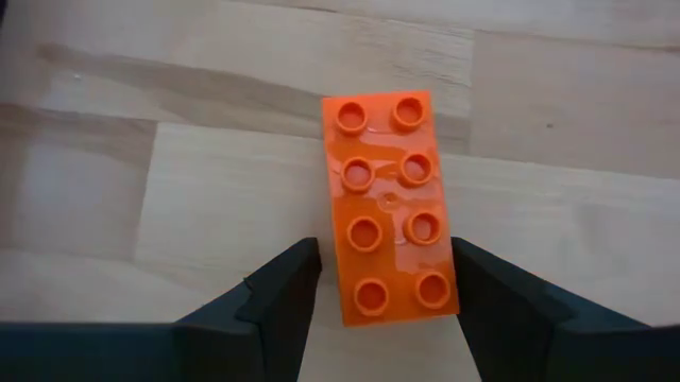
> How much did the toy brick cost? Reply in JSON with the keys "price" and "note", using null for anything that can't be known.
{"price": null, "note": "The price can't be told from the photo."}
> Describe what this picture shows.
An orange studded toy brick lies on a light wooden surface, between the two dark fingers of a gripper.
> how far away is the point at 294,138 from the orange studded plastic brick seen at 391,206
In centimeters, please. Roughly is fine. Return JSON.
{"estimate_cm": 4}
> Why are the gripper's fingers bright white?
They aren't white; they're black.
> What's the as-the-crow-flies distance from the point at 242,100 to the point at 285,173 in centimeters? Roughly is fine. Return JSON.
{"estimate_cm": 3}
